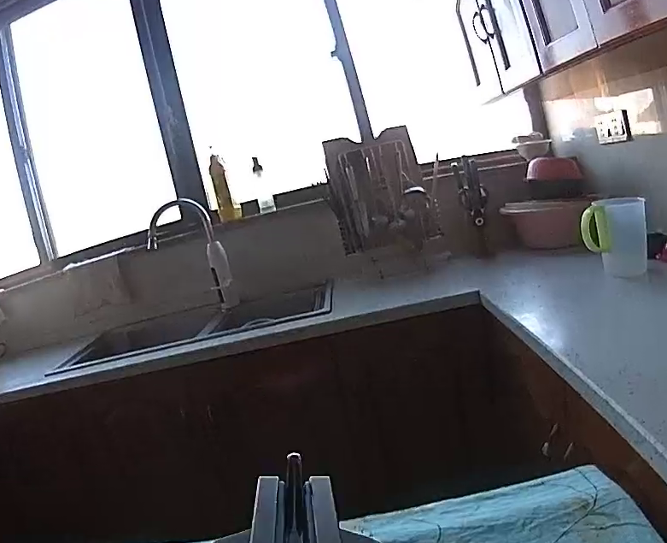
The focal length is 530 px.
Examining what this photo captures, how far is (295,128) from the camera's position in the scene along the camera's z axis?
6.011 ft

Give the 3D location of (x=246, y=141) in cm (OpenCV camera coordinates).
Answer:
(-30.3, -47.1, 183.7)

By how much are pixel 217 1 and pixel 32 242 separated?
119.3 cm

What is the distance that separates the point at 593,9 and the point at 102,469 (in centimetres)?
155.1

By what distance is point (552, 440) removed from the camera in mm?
780

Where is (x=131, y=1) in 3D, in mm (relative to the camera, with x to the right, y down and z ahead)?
(-747, -1087, 1758)

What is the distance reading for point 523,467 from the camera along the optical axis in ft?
3.185

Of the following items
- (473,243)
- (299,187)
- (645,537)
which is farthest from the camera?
(299,187)

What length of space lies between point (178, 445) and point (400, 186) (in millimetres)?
931

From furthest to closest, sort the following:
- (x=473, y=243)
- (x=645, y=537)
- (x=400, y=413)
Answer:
(x=473, y=243) → (x=400, y=413) → (x=645, y=537)

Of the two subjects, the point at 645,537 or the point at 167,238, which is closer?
the point at 645,537

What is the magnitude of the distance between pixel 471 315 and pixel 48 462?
118.3 cm

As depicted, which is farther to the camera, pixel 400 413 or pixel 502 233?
pixel 502 233

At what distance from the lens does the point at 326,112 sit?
71.85 inches

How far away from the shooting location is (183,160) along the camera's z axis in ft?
6.042

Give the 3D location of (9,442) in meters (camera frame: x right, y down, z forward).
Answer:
(-0.916, 0.458, 1.229)

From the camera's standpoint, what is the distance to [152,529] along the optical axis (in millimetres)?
1265

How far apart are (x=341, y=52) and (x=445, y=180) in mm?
652

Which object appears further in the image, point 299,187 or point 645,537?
point 299,187

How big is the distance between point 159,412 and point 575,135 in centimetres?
152.6

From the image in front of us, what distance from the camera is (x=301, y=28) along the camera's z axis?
5.884ft

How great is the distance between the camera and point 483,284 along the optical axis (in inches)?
47.25

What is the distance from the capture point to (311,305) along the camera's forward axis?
135.8cm
